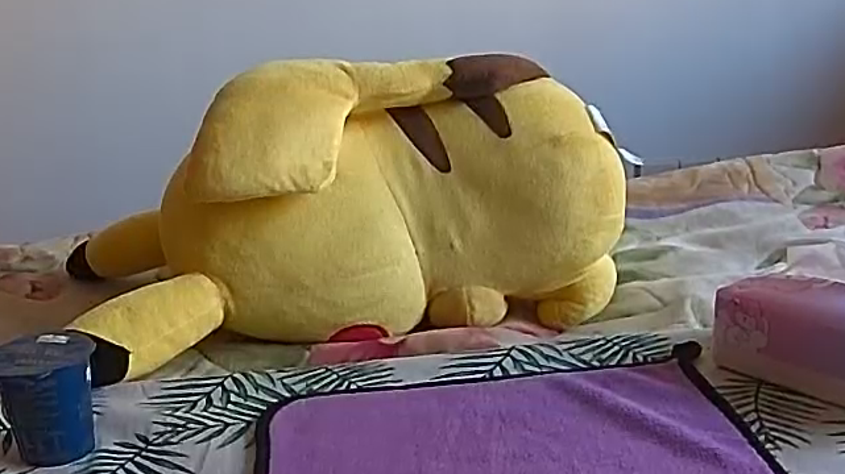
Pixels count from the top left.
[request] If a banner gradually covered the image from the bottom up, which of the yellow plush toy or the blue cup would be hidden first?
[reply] The blue cup.
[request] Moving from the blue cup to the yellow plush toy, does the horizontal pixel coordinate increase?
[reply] Yes.
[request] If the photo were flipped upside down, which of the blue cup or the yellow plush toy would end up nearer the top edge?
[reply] The blue cup.
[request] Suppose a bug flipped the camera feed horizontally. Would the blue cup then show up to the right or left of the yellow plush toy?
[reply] Right.
